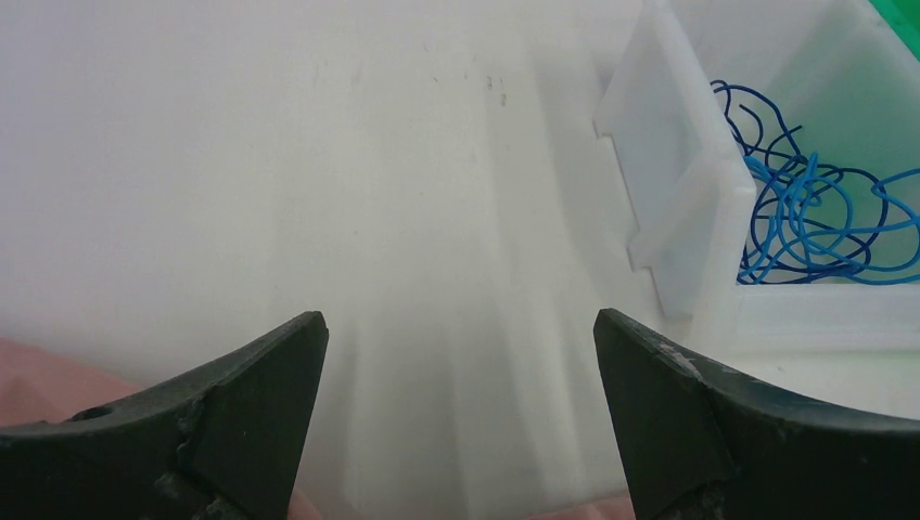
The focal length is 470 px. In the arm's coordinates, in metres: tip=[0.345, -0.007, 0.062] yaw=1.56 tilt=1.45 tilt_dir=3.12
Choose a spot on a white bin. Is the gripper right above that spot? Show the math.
White bin: pixel (673, 195)
Spot straight below the gripper: (453, 377)
Offset right in the image ≈ 0.089 m
Offset up in the image ≈ 0.064 m
Image right, in the arm's axes = (cos(yaw), sin(yaw)) = (cos(1.56), sin(1.56)) = (0.011, 1.000)
Image up, in the arm's axes = (-sin(yaw), cos(yaw)) = (-1.000, 0.011)
Move = offset right × image right + offset up × image up = 0.089 × (0.011, 1.000) + 0.064 × (-1.000, 0.011) = (-0.063, 0.090) m
New position = tip + move = (0.345, -0.007) + (-0.063, 0.090) = (0.282, 0.083) m
Length of the move = √((-0.063)² + 0.090²) = 0.110 m
Lined up (within 0.02 m)? 0.110 ≥ 0.02, so no
